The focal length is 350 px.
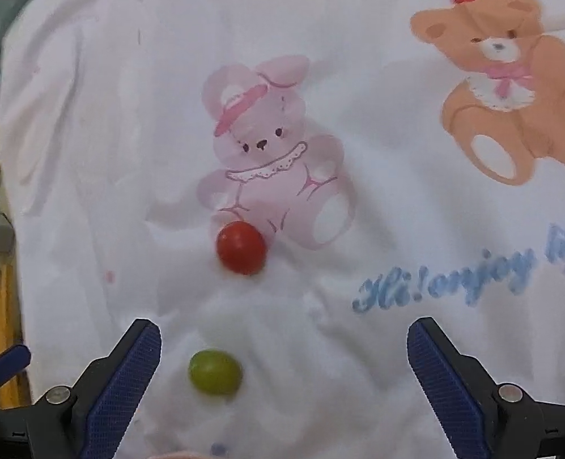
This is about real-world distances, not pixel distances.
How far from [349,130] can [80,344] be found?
27.6 cm

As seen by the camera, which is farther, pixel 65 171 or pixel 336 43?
pixel 65 171

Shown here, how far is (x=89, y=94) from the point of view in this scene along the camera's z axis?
0.328 m

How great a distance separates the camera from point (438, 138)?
171 mm

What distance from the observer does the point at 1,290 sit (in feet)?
3.652

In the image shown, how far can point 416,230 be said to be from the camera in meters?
0.170

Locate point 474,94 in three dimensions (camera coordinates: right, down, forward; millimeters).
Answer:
(108, -76, 165)

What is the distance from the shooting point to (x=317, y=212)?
202 mm

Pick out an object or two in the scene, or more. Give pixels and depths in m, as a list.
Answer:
- small red tomato (241,248): 0.206 m
- smaller green fruit (215,371): 0.197 m
- white cartoon-printed bedsheet (411,107): 0.181 m

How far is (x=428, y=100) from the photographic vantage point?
0.581 ft

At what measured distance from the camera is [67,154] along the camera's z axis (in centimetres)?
31.6

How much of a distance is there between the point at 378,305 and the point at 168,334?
149 mm

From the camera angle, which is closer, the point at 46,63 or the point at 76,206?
the point at 76,206

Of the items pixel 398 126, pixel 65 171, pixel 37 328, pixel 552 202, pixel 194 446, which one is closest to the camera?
pixel 552 202

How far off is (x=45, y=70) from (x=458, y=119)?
1.505 feet

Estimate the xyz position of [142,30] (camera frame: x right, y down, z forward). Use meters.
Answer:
(-0.129, -0.183, 0.265)

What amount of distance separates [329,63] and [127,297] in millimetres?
226

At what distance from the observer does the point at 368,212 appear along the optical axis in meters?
0.185
